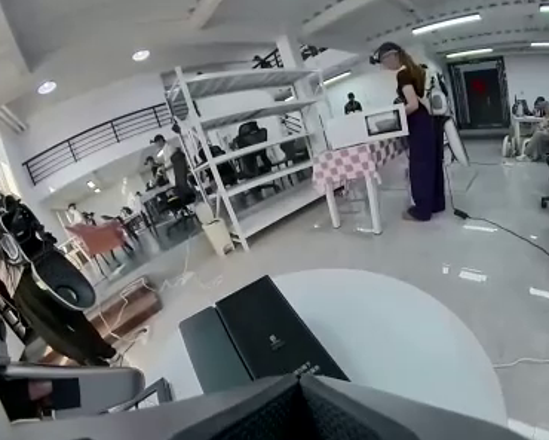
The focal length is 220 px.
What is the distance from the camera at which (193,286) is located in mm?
2080

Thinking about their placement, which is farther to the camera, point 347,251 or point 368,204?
point 368,204

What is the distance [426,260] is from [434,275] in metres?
0.174

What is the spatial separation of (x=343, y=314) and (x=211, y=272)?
212.2cm

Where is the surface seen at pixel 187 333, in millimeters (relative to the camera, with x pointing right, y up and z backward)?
(-95, -115, -210)

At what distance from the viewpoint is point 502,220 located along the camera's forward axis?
4.555ft

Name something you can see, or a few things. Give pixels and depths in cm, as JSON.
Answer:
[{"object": "phone", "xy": [257, 329], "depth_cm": 20.4}]

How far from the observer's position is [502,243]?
114.8 centimetres

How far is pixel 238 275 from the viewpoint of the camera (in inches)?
77.97

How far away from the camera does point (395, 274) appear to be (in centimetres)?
128.9

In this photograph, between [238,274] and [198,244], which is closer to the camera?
[238,274]

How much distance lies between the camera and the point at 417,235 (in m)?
1.618

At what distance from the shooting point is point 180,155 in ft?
11.745

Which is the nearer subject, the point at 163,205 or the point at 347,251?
the point at 347,251

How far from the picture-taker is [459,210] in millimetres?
1672

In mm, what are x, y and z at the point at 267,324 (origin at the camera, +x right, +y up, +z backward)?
(-8, -103, -206)

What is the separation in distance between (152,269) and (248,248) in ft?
3.716

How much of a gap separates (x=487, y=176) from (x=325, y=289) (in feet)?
11.952
